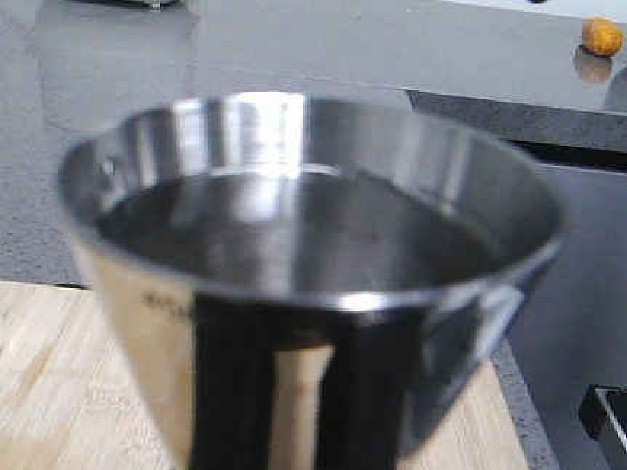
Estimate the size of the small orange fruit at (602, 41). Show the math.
True size ~ 5.4 cm
Edges: (602, 18), (602, 56)
Apparent size = 56 - 18 = 38 px
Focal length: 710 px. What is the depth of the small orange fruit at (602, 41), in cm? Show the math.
Depth = focal length * true size / apparent size = 710 * 5.4 / 38 = 100.9 cm
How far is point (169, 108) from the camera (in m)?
0.095
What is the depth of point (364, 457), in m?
0.069
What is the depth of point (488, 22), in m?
1.117
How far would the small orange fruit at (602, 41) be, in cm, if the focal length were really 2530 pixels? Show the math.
Depth = focal length * true size / apparent size = 2530 * 5.4 / 38 = 359.5 cm
